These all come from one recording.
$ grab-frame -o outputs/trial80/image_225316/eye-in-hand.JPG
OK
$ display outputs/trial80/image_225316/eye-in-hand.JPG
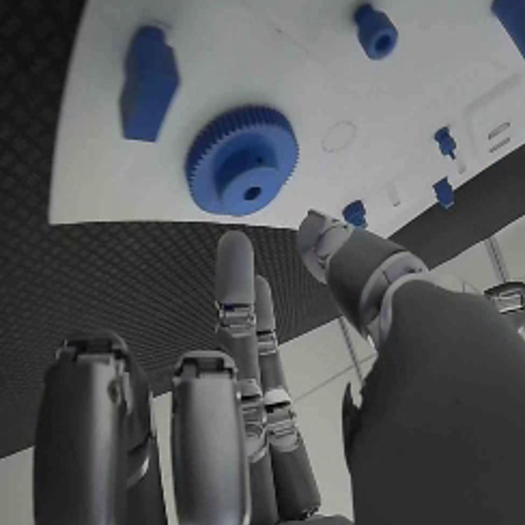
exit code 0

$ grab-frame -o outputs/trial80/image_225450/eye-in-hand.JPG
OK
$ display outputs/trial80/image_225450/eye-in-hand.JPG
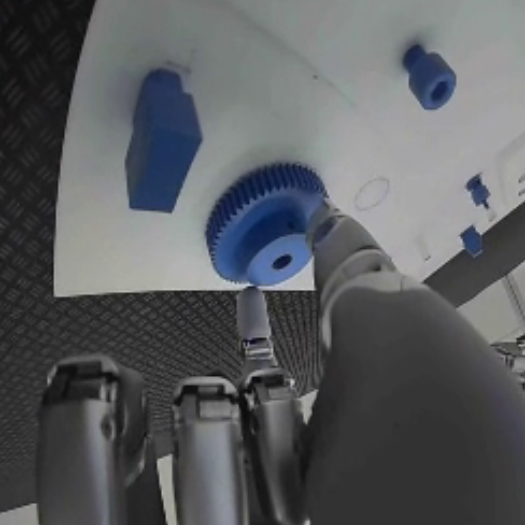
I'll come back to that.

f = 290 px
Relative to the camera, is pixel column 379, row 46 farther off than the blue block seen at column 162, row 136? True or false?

true

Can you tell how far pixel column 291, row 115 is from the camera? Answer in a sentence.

Pixel column 291, row 115 sits about 0.108 meters away.

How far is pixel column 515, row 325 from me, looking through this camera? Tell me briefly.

1.077 meters, roughly.

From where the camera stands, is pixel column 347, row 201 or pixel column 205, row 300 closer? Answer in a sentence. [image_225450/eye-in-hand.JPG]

That's pixel column 347, row 201.

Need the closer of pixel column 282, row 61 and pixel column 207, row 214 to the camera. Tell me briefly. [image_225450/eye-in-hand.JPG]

Pixel column 282, row 61, I think.

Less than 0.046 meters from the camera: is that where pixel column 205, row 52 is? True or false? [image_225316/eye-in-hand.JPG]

false

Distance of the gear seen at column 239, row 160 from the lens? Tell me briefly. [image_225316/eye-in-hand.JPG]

Approximately 0.144 meters.

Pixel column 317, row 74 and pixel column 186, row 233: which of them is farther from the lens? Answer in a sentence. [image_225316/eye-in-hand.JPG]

Pixel column 186, row 233 is deeper.

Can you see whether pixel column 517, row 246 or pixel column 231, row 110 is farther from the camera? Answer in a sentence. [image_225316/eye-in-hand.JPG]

The more distant is pixel column 517, row 246.

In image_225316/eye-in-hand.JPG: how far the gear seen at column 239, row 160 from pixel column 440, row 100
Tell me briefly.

roughly 0.147 meters

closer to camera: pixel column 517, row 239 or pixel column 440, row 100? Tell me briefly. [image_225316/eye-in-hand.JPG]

Should be pixel column 440, row 100.

